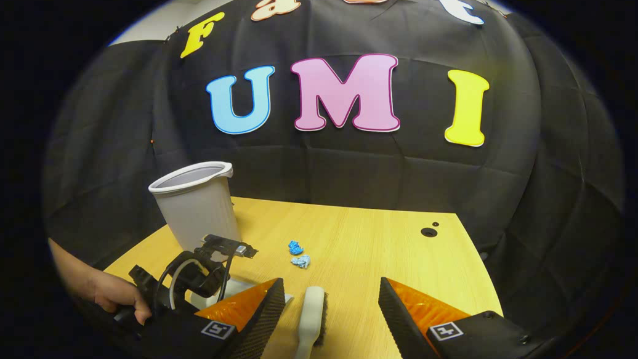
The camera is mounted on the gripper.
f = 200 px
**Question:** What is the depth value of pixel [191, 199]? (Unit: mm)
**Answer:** 341 millimetres

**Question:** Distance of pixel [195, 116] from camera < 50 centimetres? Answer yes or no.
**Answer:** No

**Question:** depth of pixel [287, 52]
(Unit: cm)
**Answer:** 52.6 centimetres

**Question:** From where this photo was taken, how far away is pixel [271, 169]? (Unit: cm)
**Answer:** 70.8 centimetres

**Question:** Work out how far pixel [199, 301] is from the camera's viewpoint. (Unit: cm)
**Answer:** 27.2 centimetres

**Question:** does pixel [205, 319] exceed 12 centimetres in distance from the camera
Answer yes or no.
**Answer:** No

